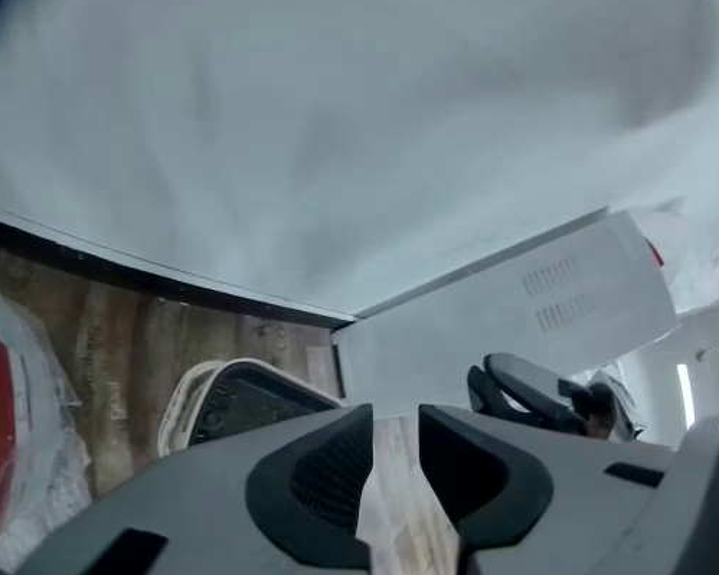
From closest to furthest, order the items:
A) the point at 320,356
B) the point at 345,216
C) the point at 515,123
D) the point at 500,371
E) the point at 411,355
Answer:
the point at 500,371 → the point at 515,123 → the point at 345,216 → the point at 411,355 → the point at 320,356

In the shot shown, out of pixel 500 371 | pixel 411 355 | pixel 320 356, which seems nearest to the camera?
pixel 500 371

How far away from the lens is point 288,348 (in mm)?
539

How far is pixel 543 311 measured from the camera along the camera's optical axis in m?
0.328

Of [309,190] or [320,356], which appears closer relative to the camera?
[309,190]

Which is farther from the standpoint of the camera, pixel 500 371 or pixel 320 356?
pixel 320 356

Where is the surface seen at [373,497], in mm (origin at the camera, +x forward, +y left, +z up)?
(512, -24, -662)

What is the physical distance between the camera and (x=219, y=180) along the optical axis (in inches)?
7.76

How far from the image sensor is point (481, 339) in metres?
0.395

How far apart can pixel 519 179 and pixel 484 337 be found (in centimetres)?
30.3

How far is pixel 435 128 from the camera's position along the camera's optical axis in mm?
181

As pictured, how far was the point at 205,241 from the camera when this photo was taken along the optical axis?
0.874 ft

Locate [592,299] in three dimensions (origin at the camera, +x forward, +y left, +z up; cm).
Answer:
(27.0, -42.9, -1.3)

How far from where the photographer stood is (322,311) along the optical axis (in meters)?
0.555

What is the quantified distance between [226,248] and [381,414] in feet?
1.636

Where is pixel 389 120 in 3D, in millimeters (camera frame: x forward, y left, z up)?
(172, -23, 152)

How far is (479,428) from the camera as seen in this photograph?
0.202 feet

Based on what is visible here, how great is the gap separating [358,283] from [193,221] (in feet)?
1.011

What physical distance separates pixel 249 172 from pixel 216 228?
0.096 metres

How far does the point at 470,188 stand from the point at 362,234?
163mm

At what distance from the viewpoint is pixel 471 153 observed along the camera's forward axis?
0.206 meters

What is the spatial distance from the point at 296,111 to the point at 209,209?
0.146 m

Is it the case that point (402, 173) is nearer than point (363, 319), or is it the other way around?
point (402, 173)
